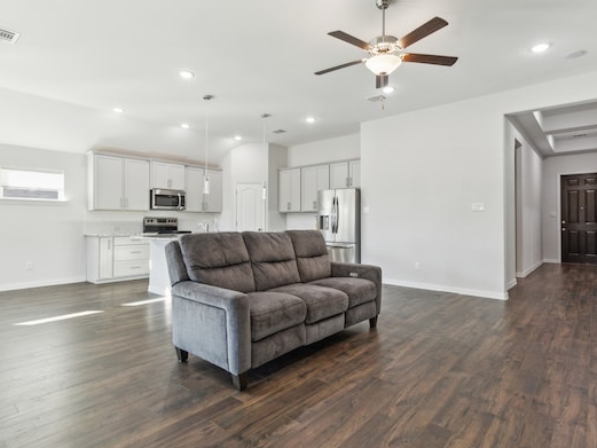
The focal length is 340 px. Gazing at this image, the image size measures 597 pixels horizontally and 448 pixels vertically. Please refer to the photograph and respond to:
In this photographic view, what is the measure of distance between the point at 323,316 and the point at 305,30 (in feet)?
8.34

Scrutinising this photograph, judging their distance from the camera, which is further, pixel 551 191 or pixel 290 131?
pixel 551 191

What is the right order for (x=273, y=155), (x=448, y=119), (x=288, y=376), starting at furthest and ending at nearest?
(x=273, y=155), (x=448, y=119), (x=288, y=376)

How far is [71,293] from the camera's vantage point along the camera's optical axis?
5.13 m

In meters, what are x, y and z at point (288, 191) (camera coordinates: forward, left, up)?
(7.70, 0.23, 0.72)

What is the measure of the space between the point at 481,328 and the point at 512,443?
1.93 meters

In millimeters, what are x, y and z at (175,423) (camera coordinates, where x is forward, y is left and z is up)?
(1893, 670, -1087)

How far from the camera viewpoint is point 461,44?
3.37 meters

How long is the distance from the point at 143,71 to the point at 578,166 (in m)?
9.49

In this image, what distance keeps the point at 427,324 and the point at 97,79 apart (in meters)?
4.77

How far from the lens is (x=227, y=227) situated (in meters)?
8.14

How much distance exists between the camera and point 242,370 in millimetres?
2230

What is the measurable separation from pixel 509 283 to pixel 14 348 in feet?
20.2

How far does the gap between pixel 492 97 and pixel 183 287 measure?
4.74 m

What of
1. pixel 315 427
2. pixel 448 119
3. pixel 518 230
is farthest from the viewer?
pixel 518 230

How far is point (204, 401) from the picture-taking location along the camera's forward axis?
6.97ft

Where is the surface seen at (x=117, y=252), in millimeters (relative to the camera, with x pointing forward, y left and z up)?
(6073, 3197, -503)

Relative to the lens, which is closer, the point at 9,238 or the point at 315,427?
the point at 315,427

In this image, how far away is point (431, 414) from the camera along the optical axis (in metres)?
1.99

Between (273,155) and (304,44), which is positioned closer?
(304,44)

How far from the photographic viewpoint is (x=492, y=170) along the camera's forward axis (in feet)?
15.8

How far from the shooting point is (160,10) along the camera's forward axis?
9.23 ft

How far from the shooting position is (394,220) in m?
5.76
